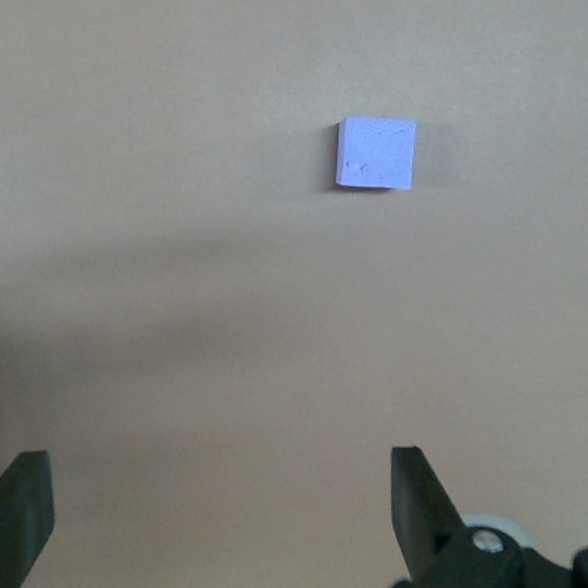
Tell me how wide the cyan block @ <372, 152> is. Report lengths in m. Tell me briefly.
It measures about 0.064 meters.
